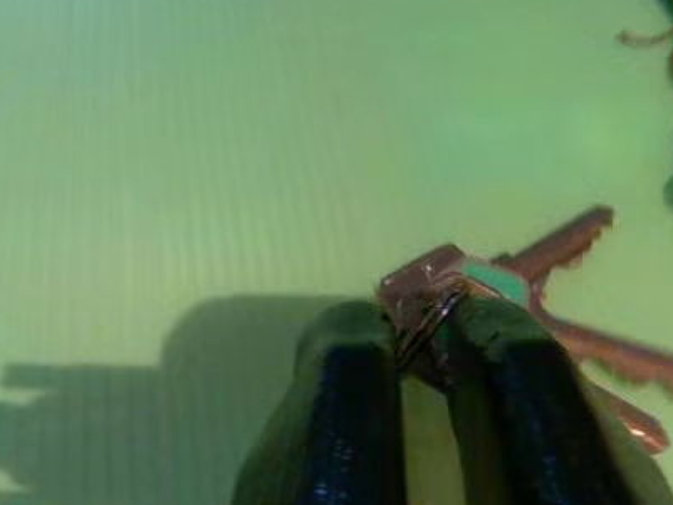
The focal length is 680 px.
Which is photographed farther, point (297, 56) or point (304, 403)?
point (297, 56)

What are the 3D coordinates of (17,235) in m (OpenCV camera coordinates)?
(-0.053, -0.003, 0.117)

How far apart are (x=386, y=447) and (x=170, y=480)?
0.047m

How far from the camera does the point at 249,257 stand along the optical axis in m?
0.118

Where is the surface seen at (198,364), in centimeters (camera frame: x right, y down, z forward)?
(-2.2, 1.8, 10.9)

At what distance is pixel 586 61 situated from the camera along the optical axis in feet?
0.481

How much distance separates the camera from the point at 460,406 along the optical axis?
92 mm

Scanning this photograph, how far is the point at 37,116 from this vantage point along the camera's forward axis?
12.9cm

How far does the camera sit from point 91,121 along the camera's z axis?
13.0 cm

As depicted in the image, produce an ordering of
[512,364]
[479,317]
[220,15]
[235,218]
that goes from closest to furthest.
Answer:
[512,364], [479,317], [235,218], [220,15]

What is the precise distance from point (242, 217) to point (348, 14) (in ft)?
0.186

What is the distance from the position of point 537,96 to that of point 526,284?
1.82 inches

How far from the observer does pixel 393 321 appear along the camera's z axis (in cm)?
11.6

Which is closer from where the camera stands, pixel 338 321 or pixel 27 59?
pixel 338 321

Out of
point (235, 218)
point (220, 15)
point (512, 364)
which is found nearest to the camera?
point (512, 364)

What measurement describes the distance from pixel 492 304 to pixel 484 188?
0.088ft

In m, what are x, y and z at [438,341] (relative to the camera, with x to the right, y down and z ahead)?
(0.017, 0.015, 0.114)

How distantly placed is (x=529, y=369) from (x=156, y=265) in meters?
0.068

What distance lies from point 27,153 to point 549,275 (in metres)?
0.095

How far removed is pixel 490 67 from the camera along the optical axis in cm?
14.3

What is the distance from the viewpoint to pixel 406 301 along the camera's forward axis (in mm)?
118

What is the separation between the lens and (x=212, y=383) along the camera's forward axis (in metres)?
0.108

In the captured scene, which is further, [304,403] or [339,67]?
[339,67]
